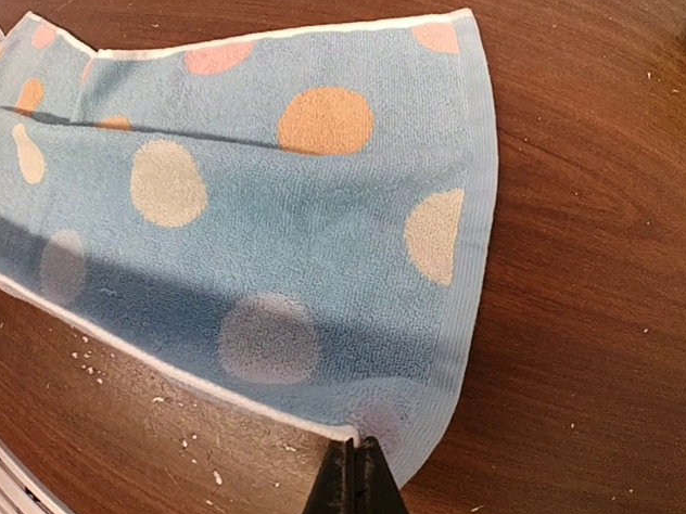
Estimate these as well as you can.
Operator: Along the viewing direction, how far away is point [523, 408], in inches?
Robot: 5.4 in
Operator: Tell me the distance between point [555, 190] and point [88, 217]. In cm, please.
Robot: 24.5 cm
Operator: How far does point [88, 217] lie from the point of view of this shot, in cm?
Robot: 17.3 cm
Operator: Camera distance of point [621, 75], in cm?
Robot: 15.9 cm
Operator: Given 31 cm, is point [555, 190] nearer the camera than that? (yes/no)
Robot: yes
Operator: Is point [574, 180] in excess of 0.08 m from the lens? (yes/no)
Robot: yes
